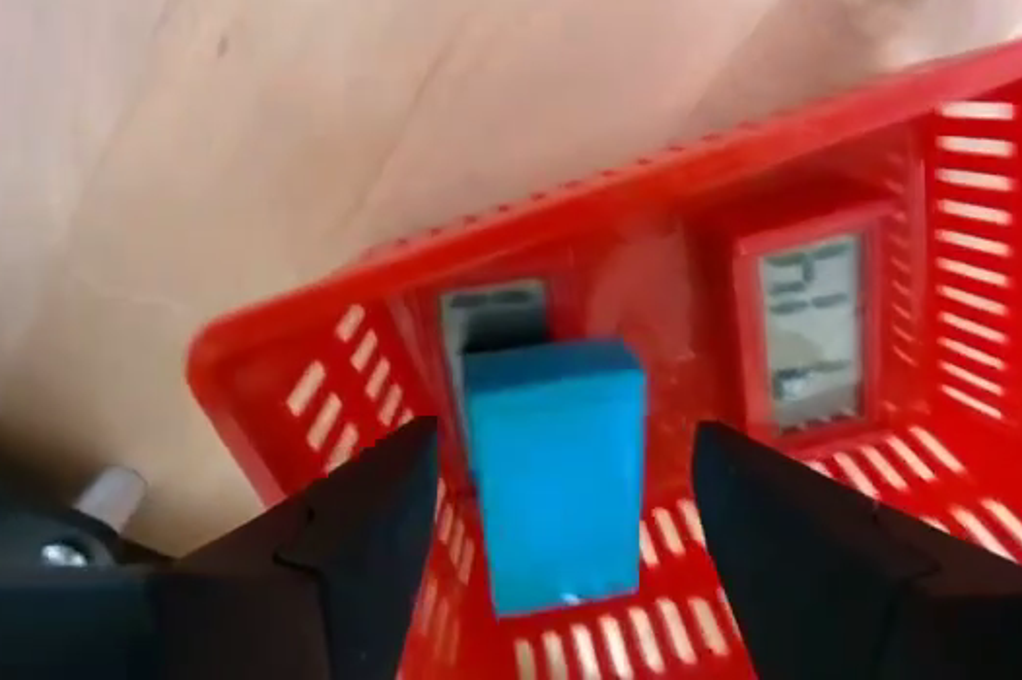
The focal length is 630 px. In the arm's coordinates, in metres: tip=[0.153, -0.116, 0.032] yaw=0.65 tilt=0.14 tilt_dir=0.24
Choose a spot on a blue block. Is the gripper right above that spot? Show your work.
Blue block: at (552, 397)
Where the gripper would land: (546, 402)
Error right in the picture ≈ 0.001 m
Error up in the picture ≈ 0.002 m
Picture right, in the arm's axes = (cos(yaw), sin(yaw)) = (cos(0.65), sin(0.65)) = (0.796, 0.605)
Picture up, in the arm's axes = (-sin(yaw), cos(yaw)) = (-0.605, 0.796)
Move = error right × picture right + error up × picture up = 0.001 × (0.796, 0.605) + 0.002 × (-0.605, 0.796) = (0.000, 0.002) m
Goal = tip + move = (0.153, -0.116) + (0.000, 0.002) = (0.153, -0.114) m
Length of the move = √(0.000² + 0.002²) = 0.002 m
Lined up (within 0.02 m)? 0.002 < 0.02, so yes
